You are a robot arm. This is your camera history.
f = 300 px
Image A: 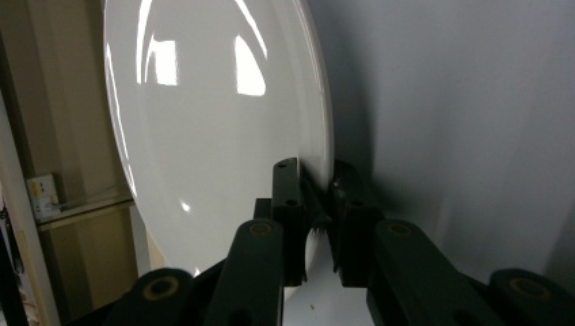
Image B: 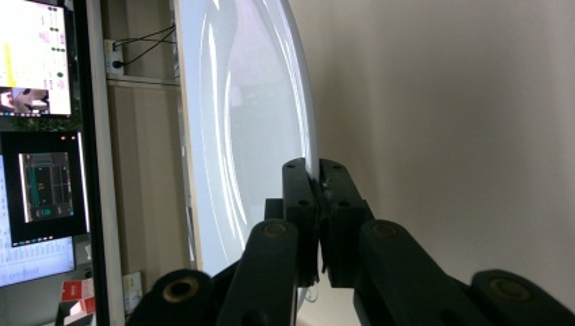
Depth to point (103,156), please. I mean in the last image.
About 120.5 centimeters

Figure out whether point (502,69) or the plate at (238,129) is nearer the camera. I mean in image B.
Point (502,69)

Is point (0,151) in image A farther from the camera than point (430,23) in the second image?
Yes

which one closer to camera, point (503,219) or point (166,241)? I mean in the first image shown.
Point (503,219)

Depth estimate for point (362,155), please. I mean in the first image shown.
About 10.0 centimeters

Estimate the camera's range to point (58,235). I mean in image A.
About 121.7 centimeters

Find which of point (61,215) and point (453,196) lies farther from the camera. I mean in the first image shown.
Point (61,215)

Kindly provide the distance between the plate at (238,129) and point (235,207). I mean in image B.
About 6.3 centimeters

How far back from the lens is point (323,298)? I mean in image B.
About 25.4 centimeters

